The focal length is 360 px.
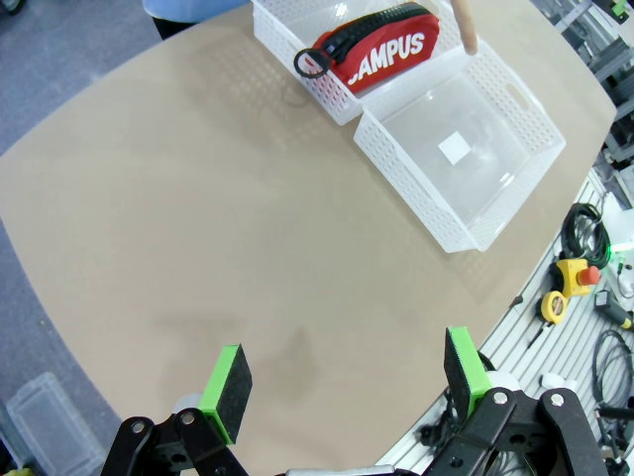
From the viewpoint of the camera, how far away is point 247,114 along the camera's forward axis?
0.422 m

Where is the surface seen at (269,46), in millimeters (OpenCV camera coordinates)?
(-68, -272, 440)

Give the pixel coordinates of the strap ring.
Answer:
(309, 64)

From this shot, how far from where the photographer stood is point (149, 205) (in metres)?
0.372

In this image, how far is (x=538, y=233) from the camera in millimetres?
496

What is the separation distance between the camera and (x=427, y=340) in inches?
16.29

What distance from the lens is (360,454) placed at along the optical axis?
14.38 inches

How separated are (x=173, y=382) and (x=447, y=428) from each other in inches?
16.75

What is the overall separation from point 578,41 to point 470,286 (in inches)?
91.99

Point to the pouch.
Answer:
[378, 50]

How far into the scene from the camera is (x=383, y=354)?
1.305 feet

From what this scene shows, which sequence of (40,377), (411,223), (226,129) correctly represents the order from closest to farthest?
1. (226,129)
2. (411,223)
3. (40,377)

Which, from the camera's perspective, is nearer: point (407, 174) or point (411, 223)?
point (407, 174)

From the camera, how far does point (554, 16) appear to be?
1.878 meters

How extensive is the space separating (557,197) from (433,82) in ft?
0.963

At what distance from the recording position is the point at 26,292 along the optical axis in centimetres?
106.3

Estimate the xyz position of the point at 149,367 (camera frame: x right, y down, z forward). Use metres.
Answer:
(-0.180, 0.130, 0.336)

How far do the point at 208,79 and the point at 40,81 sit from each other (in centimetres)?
157.7

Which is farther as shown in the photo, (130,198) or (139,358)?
(130,198)
